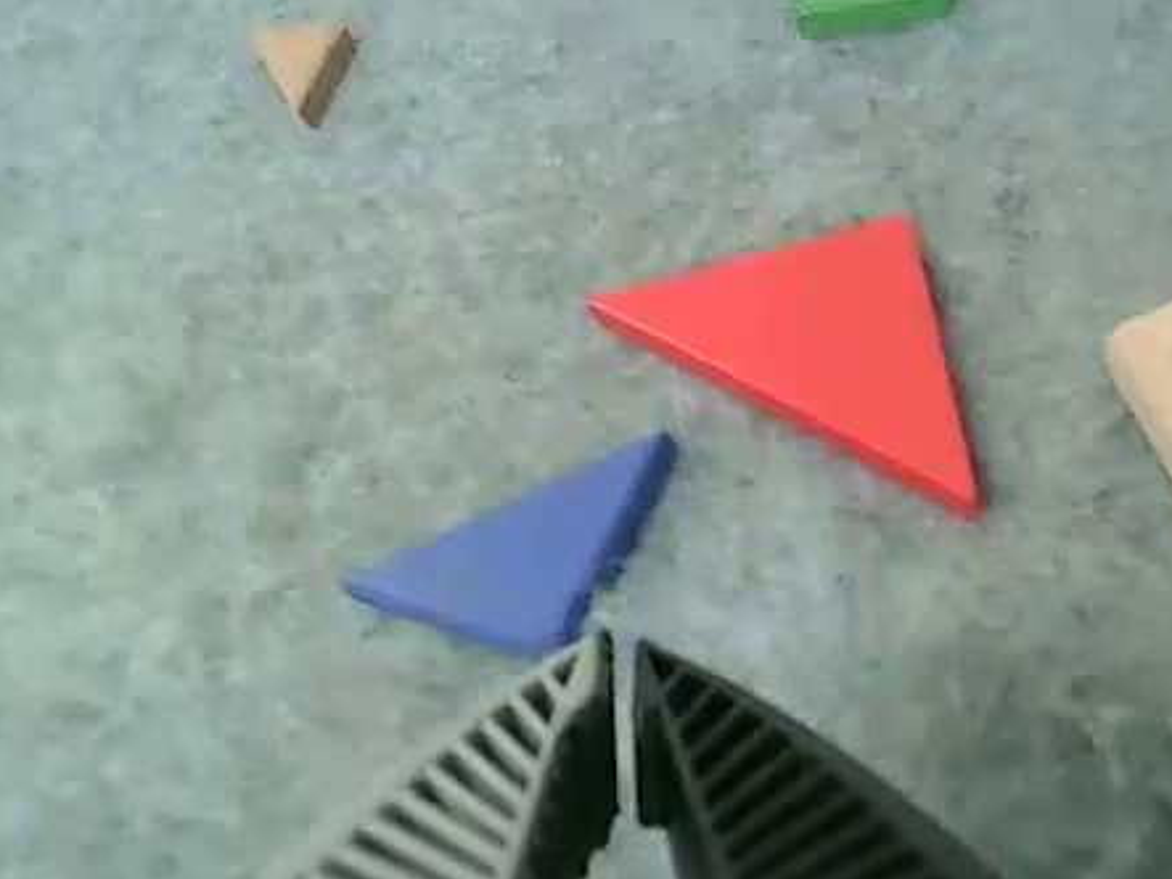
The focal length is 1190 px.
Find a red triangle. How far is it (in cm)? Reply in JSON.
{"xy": [818, 329], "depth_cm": 22.6}
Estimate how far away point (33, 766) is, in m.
0.240
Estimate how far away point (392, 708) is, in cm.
22.1
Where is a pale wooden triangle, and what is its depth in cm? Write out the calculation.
Pixel: (305, 59)
Endpoints: (275, 85), (353, 36)
Size in the image = sqrt((353 - 275)^2 + (85 - 36)^2) = 92 px
Real size: about 2.6 cm
Depth = focal length * real size / size in the image = 1190 * 2.6 / 92 = 33.6 cm
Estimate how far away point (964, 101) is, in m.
0.260
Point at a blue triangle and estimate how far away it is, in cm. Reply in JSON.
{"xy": [506, 581], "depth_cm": 22.0}
